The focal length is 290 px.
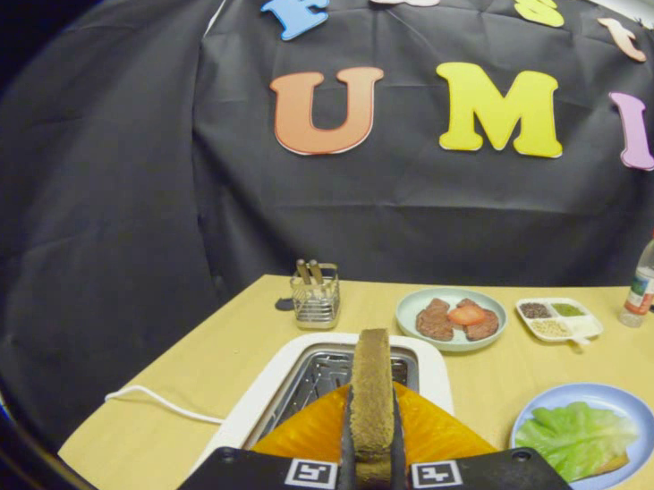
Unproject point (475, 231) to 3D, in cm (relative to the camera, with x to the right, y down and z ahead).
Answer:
(39.0, -4.7, 69.2)

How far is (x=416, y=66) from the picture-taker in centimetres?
62.6

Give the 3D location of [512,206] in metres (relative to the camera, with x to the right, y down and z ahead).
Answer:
(0.485, -0.126, 0.647)

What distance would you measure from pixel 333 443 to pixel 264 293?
2.111 ft

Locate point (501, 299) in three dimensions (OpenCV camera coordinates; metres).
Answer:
(0.377, 0.137, 0.535)

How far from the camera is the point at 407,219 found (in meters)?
0.737

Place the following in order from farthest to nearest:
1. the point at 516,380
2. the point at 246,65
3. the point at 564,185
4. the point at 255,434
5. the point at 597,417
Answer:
the point at 246,65, the point at 564,185, the point at 516,380, the point at 597,417, the point at 255,434

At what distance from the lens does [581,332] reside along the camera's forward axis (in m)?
0.336

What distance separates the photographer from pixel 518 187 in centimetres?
63.1

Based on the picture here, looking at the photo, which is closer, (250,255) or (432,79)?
(432,79)

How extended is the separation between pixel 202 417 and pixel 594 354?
23.29 inches

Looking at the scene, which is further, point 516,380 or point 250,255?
point 250,255

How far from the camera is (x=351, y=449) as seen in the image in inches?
2.80

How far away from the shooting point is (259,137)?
767 mm

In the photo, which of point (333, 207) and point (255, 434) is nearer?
point (255, 434)

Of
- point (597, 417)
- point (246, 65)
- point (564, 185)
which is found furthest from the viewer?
point (246, 65)

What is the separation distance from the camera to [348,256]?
2.612 ft

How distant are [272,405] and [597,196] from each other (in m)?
0.938

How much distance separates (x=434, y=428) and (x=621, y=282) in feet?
3.426

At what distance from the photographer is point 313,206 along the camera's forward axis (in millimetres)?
784

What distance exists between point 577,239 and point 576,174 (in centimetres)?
22.1

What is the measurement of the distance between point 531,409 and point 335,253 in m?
0.652

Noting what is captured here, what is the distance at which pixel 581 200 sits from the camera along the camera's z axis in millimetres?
567
